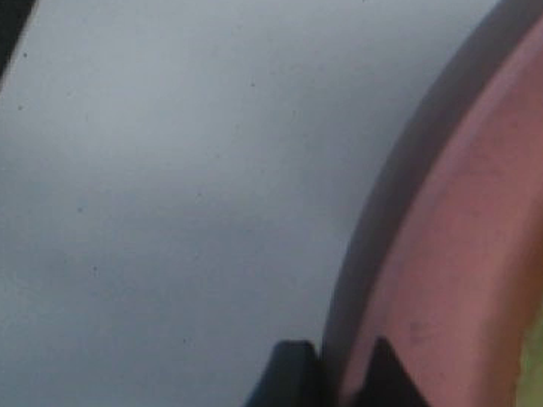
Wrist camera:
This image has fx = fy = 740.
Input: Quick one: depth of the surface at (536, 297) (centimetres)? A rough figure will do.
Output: 13 centimetres.
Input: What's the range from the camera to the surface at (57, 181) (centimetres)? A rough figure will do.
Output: 25 centimetres.
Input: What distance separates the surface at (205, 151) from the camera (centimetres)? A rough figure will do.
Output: 26 centimetres.
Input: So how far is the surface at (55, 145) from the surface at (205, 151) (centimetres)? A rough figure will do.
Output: 5 centimetres.
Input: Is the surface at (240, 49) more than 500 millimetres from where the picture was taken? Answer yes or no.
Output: No.
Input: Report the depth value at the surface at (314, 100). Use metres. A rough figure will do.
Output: 0.27 metres.
